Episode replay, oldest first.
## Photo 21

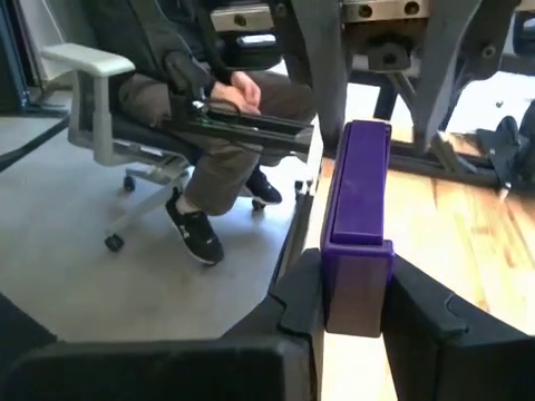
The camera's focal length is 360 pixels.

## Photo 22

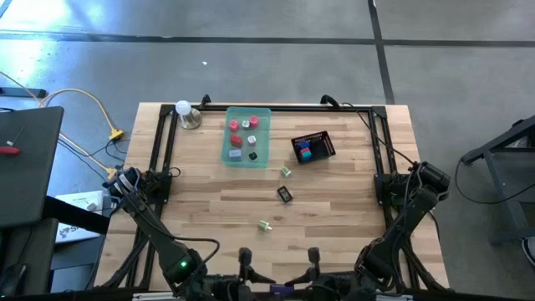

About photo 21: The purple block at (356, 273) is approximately 13 mm in width.
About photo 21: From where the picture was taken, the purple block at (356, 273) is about 82 mm away.
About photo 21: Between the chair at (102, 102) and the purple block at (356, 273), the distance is 1166 mm.
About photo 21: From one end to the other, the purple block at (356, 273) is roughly 66 mm.
